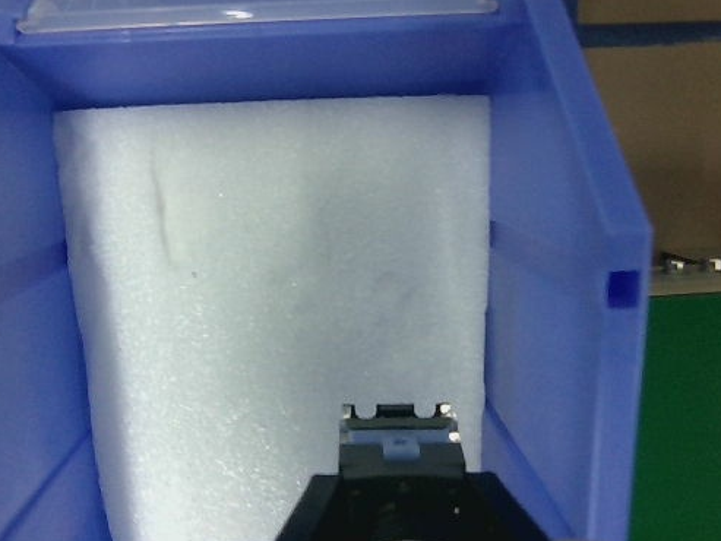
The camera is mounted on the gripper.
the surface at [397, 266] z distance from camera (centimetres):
28.0
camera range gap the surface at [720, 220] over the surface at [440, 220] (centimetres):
4.3
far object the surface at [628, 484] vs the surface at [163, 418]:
surface at [163, 418]
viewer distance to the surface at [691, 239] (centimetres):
32.0
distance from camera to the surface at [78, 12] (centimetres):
22.3
